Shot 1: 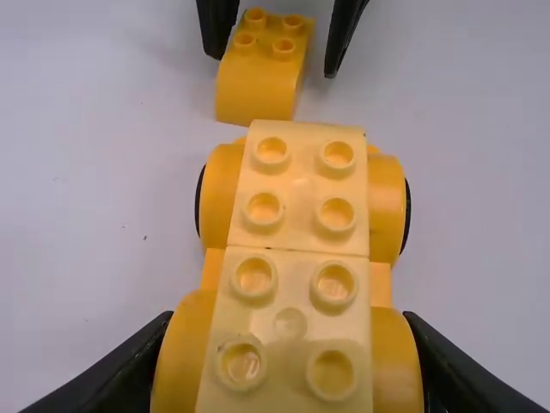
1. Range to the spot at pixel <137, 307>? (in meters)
0.106 m.
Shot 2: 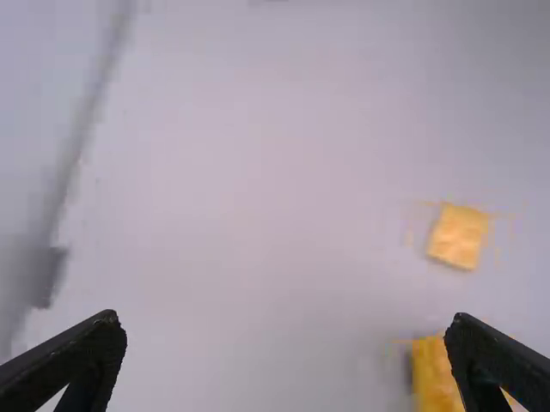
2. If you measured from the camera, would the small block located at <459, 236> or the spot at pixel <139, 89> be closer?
The small block located at <459, 236>.
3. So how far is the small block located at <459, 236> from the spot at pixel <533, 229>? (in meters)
0.050 m.
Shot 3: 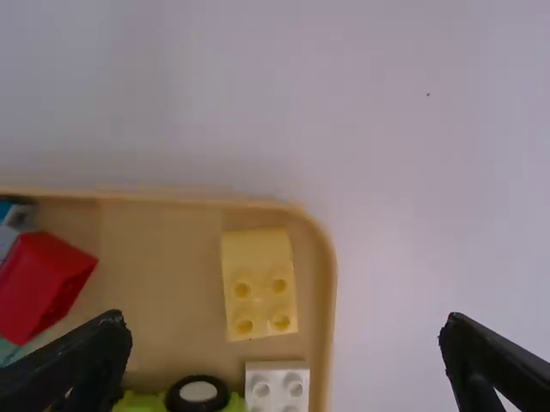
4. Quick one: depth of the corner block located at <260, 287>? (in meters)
0.153 m.
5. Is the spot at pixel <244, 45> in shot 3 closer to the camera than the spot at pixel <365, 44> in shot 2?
Yes.
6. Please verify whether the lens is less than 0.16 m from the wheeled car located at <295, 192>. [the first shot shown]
Yes.
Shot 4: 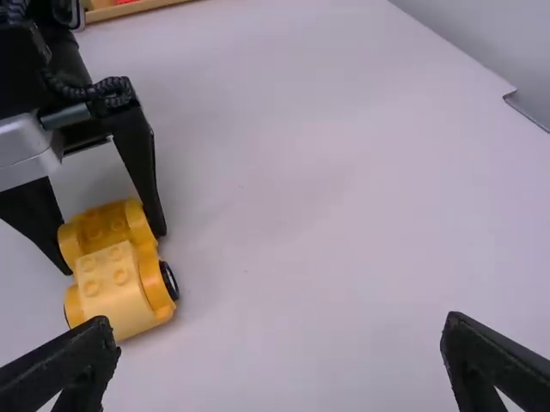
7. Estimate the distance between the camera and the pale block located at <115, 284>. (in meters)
0.187 m.
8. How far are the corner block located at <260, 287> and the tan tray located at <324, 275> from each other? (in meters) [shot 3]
0.037 m.
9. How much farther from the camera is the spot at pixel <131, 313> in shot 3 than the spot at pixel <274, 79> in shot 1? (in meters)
0.035 m.
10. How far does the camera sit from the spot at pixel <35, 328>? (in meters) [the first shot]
0.102 m.
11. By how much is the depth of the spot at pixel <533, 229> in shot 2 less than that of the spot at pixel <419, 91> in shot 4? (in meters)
0.117 m.
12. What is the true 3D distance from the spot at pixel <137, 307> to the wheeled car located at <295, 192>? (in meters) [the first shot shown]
0.065 m.
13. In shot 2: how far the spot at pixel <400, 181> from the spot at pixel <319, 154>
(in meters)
0.072 m.
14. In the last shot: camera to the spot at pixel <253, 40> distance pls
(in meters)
0.402 m.
